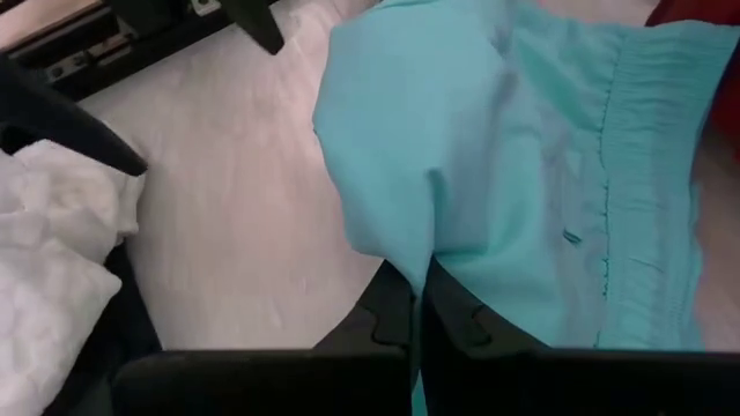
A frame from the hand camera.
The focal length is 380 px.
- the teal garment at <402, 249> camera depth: 3.7 in
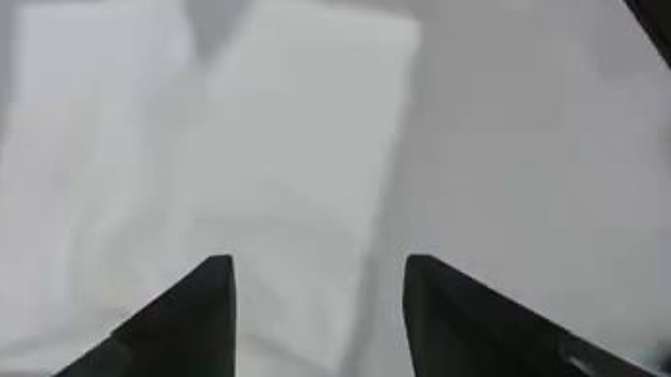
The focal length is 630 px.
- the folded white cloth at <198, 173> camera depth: 17.3 in
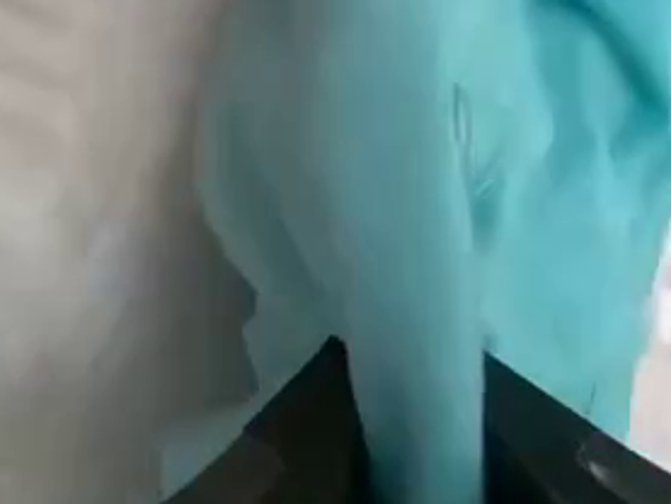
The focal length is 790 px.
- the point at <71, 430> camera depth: 8.9 in
